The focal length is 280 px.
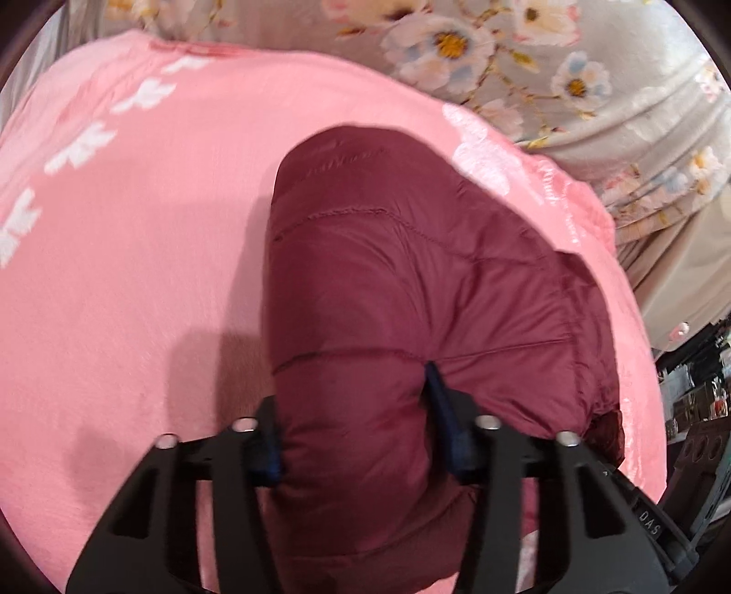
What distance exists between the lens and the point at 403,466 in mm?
78

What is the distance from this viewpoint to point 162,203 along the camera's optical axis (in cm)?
19.2

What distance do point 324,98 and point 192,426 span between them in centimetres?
43.7

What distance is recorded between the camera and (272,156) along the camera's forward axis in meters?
0.266

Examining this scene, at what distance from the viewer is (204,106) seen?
0.279 metres

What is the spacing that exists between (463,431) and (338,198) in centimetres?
11.0

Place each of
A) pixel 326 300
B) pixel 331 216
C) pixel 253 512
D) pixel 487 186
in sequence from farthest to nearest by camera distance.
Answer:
pixel 487 186, pixel 331 216, pixel 326 300, pixel 253 512

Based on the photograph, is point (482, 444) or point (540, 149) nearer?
point (482, 444)

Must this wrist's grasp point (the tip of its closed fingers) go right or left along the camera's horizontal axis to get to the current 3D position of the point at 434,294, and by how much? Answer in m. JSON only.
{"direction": "right", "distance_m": 0.035}

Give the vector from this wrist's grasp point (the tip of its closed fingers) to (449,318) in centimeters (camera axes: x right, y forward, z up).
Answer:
(4.4, 0.9, 2.3)

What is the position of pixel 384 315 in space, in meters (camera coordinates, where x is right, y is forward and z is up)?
(0.007, 0.102, -0.007)

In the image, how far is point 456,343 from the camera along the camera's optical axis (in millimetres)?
135

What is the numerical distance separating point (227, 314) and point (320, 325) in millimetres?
104

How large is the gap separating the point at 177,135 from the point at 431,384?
368 millimetres

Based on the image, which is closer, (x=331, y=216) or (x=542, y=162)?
(x=331, y=216)

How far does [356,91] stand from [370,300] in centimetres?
43.9

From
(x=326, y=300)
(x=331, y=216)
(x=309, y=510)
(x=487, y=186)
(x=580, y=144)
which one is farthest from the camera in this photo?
(x=580, y=144)

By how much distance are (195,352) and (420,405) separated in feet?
0.441

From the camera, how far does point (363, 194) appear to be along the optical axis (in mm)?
130

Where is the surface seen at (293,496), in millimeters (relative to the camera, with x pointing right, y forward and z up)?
(-22, 69, -63)

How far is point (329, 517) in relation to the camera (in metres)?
0.064

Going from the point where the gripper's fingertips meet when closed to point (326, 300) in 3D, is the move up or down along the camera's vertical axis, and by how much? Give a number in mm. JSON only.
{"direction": "up", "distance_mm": 33}

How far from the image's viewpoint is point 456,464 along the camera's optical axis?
6.3cm

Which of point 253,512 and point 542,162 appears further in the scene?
point 542,162

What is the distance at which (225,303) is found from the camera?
17.0 centimetres

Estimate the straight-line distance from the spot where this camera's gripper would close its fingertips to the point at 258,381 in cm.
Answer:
6.9

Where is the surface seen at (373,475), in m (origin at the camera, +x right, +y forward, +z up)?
(0.003, 0.073, -0.054)
